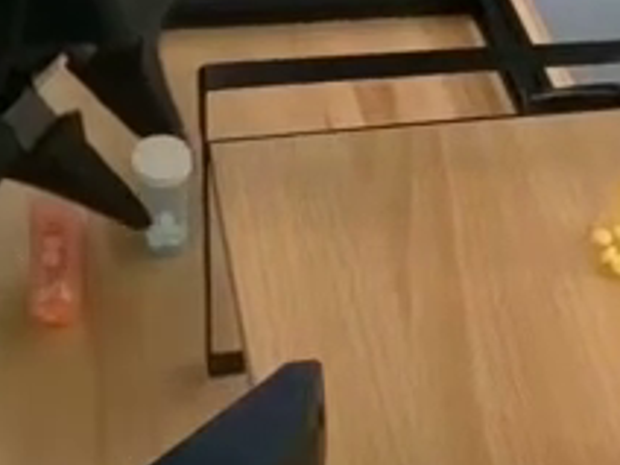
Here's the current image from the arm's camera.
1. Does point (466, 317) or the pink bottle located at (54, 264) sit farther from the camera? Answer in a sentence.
Between point (466, 317) and the pink bottle located at (54, 264), the one lying at greater depth is the pink bottle located at (54, 264).
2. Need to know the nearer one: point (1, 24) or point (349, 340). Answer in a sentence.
Out of point (1, 24) and point (349, 340), closest to the camera is point (349, 340).
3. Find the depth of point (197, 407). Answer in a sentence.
Point (197, 407) has a depth from the camera of 43 centimeters.
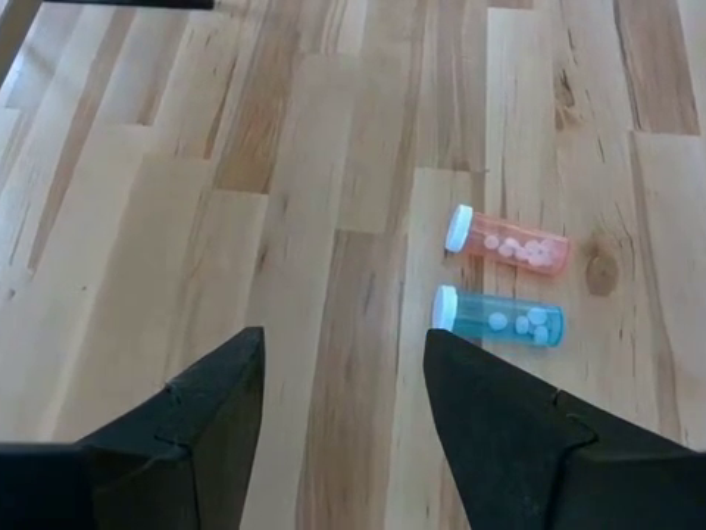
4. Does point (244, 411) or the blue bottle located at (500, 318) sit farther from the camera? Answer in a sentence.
Between point (244, 411) and the blue bottle located at (500, 318), the one lying at greater depth is the blue bottle located at (500, 318).
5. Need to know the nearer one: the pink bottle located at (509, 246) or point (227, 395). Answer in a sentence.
Out of the pink bottle located at (509, 246) and point (227, 395), closest to the camera is point (227, 395).
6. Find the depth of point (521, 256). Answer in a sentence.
Point (521, 256) has a depth from the camera of 28 centimeters.
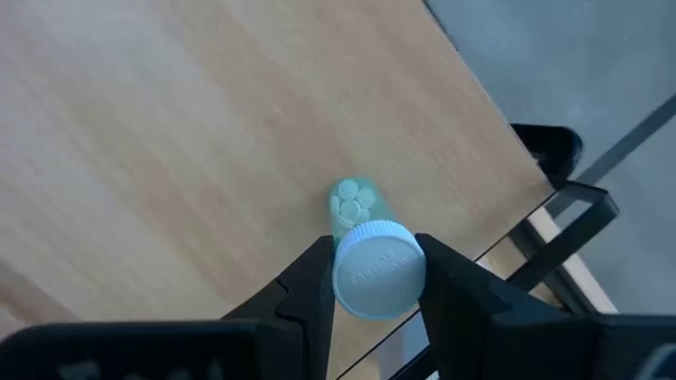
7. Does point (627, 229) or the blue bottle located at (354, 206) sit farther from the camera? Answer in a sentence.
Between point (627, 229) and the blue bottle located at (354, 206), the one lying at greater depth is point (627, 229).
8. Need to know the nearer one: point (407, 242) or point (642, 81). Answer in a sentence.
Out of point (407, 242) and point (642, 81), closest to the camera is point (407, 242).
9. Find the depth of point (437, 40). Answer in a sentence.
Point (437, 40) has a depth from the camera of 14 centimeters.
